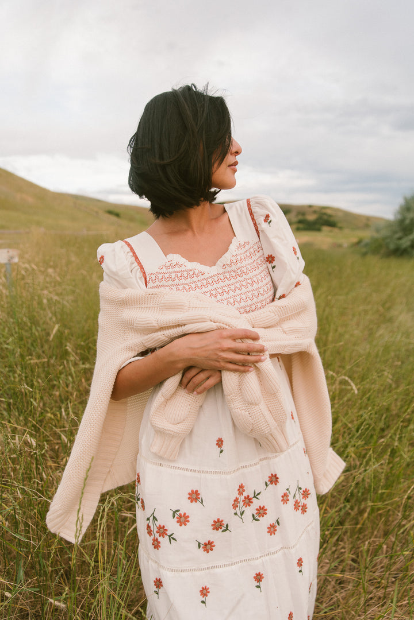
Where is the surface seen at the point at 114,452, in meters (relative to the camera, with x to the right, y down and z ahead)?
(-0.35, 0.53, 1.47)

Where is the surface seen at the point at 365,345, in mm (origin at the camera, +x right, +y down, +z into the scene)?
(1552, 345, 3840)

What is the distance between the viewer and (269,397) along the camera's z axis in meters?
1.20

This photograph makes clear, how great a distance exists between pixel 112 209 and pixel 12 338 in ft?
161

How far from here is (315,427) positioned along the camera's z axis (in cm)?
155

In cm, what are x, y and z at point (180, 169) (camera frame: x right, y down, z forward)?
(-8, -46, 127)

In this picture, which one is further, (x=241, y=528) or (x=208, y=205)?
(x=208, y=205)

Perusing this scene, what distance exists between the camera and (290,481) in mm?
1293

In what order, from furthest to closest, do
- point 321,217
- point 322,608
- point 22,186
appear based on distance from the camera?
1. point 22,186
2. point 321,217
3. point 322,608

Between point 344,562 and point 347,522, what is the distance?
0.65ft

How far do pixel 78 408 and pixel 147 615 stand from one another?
129 cm

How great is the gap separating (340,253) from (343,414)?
951cm

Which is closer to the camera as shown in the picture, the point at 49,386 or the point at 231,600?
the point at 231,600

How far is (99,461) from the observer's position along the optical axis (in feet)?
4.79

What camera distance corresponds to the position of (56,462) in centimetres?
214

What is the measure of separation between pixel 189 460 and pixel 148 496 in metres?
0.16

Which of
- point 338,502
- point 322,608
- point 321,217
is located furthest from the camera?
point 321,217

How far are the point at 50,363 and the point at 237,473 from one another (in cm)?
188

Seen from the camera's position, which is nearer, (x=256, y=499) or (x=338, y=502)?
(x=256, y=499)

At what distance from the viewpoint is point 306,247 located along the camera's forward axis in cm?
1171

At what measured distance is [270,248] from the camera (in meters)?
1.38

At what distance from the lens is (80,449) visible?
4.40ft

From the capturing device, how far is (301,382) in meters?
1.54
